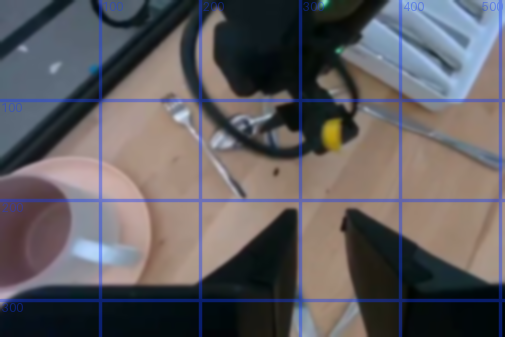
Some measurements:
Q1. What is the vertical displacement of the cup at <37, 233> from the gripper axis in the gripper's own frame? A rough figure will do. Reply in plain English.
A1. The cup at <37, 233> is 11 cm down.

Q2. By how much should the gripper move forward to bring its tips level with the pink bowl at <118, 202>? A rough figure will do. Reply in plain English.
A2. Roughly 20 cm.

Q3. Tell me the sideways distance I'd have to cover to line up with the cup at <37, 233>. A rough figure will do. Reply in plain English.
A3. Should be 28 cm to the left.

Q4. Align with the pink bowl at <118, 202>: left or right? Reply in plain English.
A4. Left.

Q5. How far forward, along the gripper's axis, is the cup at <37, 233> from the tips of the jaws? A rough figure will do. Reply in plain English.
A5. It's 17 cm.

